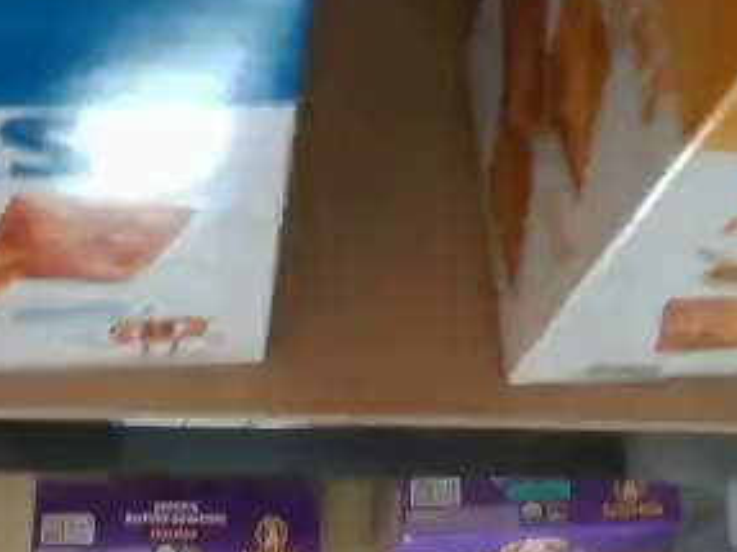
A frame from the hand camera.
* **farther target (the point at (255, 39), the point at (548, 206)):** The point at (548, 206).
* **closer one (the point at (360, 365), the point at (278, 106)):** The point at (278, 106).
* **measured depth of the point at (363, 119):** 0.329 metres.
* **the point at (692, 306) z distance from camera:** 0.259 metres.
